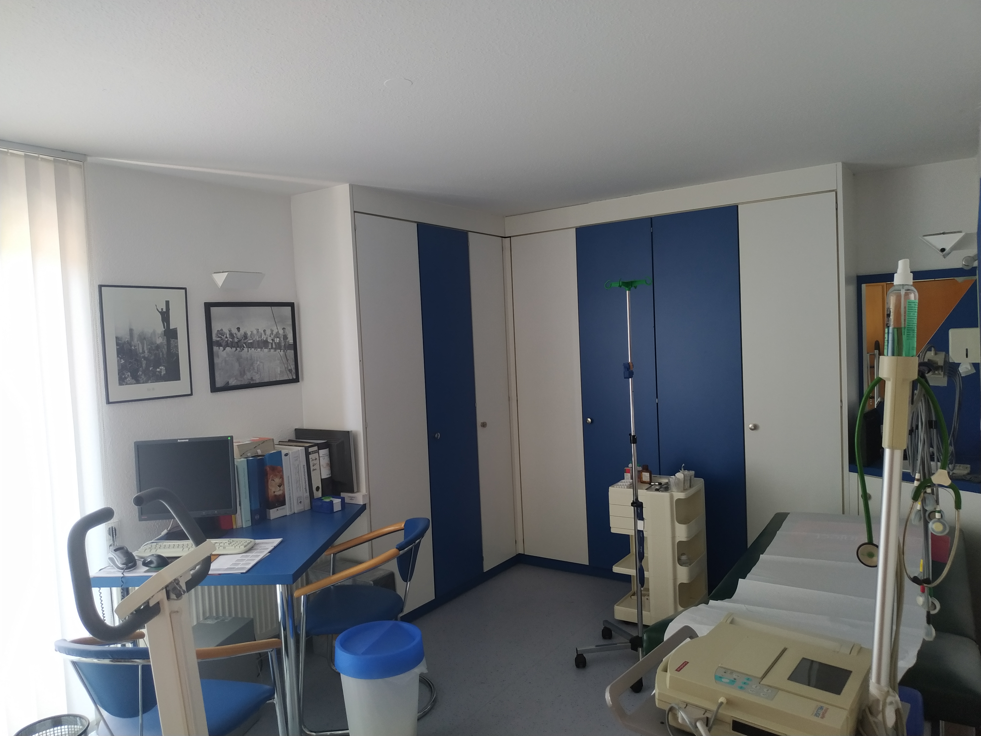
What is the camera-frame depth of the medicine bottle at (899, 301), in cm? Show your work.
Opposite edges: (903, 259), (900, 356)
Actual size across the line of sight ≈ 18.0 cm
Size in the image = √((903 - 900)² + (356 - 259)²) = 97 px
Focal length ≈ 680 px
Distance from the camera = focal length · actual size / size in the image = 680 · 18.0 / 97 = 126.2 cm
